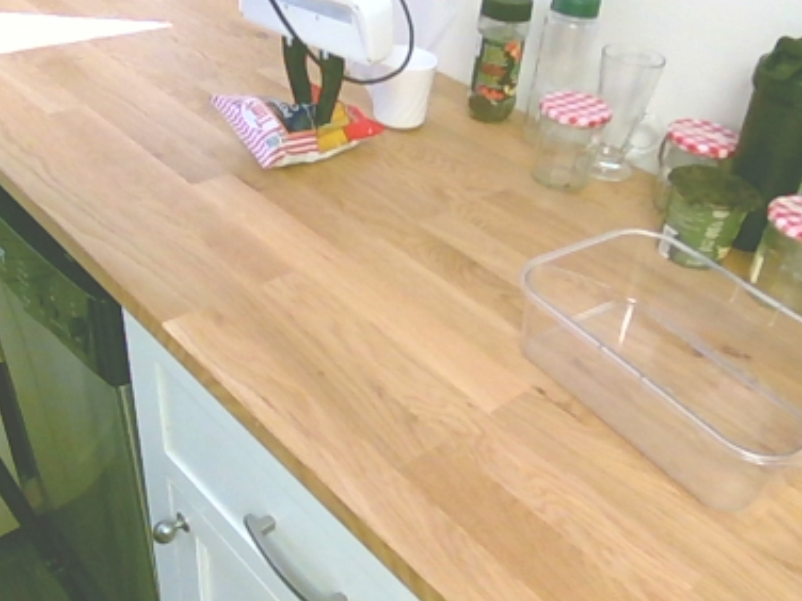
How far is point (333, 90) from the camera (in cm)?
94.0
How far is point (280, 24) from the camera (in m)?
0.92
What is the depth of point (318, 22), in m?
0.88
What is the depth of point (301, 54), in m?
0.94
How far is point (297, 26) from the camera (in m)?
0.91
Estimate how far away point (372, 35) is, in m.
0.85
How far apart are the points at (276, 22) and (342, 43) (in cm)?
9.8
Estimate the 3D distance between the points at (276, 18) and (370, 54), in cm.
13.6
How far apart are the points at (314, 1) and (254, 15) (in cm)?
9.9
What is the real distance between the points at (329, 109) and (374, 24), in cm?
13.8
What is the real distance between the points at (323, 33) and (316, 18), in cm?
1.6
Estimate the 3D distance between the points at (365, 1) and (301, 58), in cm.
14.4
